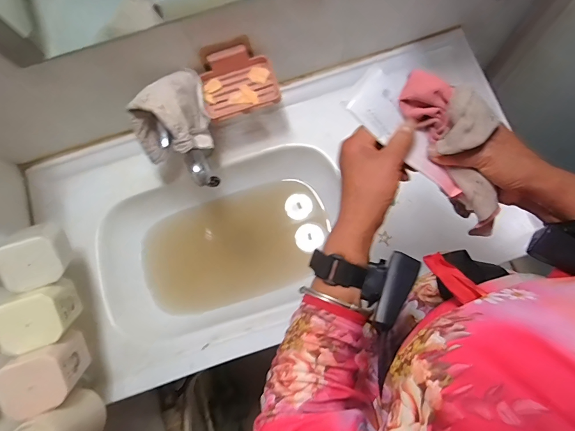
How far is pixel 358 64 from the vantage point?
688mm

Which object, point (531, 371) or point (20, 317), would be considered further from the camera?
point (20, 317)

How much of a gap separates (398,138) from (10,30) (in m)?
0.471

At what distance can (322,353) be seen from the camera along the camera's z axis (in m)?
0.305

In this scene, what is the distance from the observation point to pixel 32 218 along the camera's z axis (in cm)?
69.2

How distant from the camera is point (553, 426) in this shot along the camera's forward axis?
15.6 centimetres

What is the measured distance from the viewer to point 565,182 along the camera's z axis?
1.059 ft

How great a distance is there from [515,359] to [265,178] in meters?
0.586

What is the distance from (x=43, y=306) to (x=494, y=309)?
0.505 metres

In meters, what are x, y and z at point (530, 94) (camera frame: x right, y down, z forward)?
(0.548, -0.273, 0.765)

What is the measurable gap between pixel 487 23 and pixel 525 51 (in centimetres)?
9.9

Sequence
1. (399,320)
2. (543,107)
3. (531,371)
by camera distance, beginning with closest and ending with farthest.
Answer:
(531,371)
(399,320)
(543,107)

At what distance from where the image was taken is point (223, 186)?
745 mm

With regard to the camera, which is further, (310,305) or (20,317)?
(20,317)

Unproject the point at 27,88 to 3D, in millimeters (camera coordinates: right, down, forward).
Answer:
(-384, -189, 559)

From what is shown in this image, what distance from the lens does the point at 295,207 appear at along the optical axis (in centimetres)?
185.7

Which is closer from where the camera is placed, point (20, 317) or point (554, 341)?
point (554, 341)

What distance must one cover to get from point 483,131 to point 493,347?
0.676ft

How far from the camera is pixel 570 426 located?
0.154 m

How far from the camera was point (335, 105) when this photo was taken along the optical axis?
2.325ft

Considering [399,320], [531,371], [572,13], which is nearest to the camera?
[531,371]

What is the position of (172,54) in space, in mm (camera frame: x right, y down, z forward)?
(-177, -250, 569)

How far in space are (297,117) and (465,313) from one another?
53.8 centimetres
